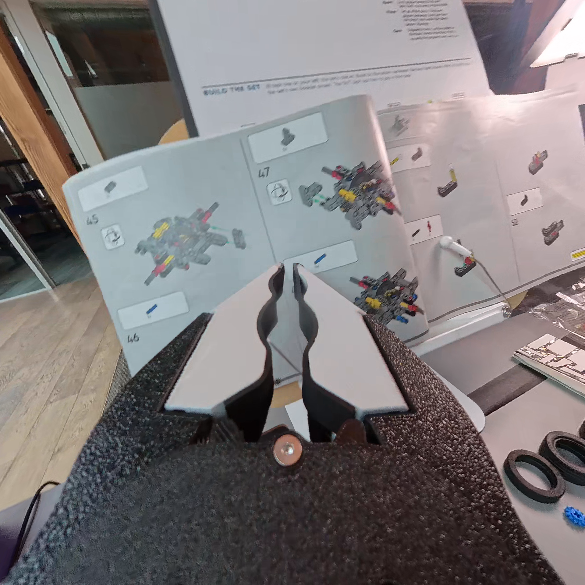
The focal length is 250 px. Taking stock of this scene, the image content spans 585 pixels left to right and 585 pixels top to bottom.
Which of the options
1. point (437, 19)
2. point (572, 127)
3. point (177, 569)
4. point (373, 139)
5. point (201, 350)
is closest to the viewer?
point (177, 569)

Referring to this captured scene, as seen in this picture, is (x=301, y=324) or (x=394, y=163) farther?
(x=394, y=163)

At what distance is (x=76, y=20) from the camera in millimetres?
2426

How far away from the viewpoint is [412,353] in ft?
0.26

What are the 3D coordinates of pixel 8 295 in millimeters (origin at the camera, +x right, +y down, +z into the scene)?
(-3431, 31, 2964)

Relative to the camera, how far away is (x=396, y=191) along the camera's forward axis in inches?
7.75

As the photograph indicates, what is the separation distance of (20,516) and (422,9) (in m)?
0.70

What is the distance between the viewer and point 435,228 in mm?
220

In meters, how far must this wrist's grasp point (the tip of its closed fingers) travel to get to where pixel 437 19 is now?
0.30

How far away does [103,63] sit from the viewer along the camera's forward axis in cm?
271.7

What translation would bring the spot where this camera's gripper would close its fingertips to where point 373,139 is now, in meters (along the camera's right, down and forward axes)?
(0.060, -0.099, 0.029)

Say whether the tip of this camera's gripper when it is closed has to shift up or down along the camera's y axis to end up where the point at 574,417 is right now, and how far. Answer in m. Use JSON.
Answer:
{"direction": "down", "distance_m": 0.164}

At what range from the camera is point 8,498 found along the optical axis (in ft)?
3.16

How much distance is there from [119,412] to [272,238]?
0.14 meters

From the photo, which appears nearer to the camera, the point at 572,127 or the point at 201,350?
the point at 201,350

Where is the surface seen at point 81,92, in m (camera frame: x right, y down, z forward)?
(-2.140, -2.032, 2.490)

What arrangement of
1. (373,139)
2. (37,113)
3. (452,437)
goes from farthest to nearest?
(37,113) → (373,139) → (452,437)

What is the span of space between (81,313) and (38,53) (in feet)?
7.79

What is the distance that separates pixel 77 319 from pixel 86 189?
264.5cm

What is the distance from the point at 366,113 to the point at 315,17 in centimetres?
11.6

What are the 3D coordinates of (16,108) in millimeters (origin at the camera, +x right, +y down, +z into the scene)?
(-1601, -1065, 1424)

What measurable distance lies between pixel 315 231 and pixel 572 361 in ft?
1.43

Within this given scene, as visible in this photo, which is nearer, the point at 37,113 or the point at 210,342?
the point at 210,342

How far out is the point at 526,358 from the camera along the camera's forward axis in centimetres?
35.8

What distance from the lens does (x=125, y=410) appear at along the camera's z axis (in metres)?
0.06

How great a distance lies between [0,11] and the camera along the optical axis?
6.797 feet

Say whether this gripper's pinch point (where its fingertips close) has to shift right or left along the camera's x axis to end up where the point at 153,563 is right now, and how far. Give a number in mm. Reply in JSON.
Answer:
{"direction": "left", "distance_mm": 22}
